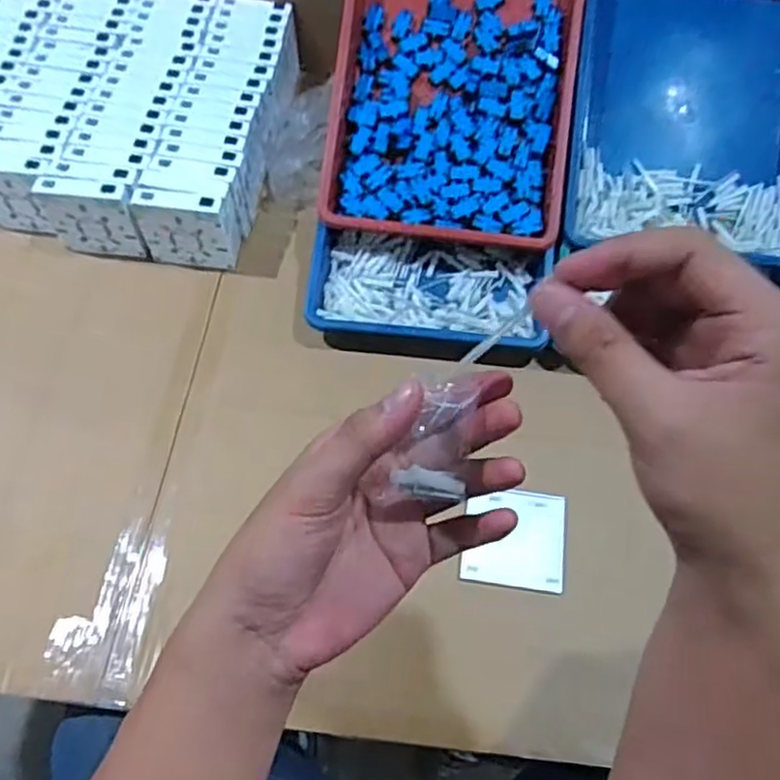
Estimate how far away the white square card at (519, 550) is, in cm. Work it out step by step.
Opposite edges: (459, 558), (565, 558)
True size: about 9.2 cm
Apparent size = 565 - 459 = 106 px
Focal length: about 680 px
Depth = focal length * true size / apparent size = 680 * 9.2 / 106 = 59.0 cm
